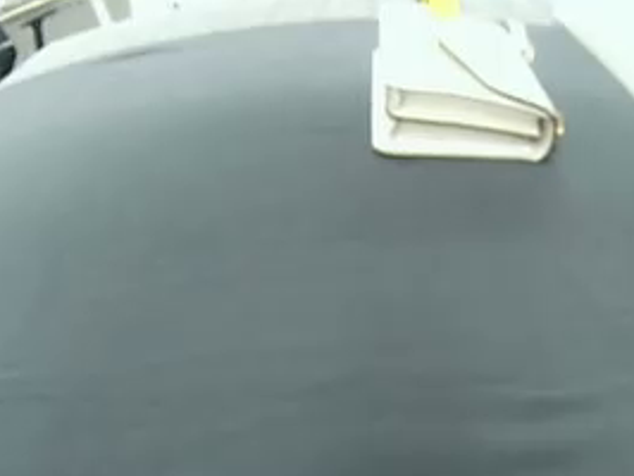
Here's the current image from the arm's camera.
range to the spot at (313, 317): 26 cm.
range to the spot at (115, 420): 23 cm.
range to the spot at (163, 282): 30 cm.
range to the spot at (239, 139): 43 cm.
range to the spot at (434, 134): 37 cm.
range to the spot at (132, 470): 20 cm.
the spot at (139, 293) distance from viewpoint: 29 cm.
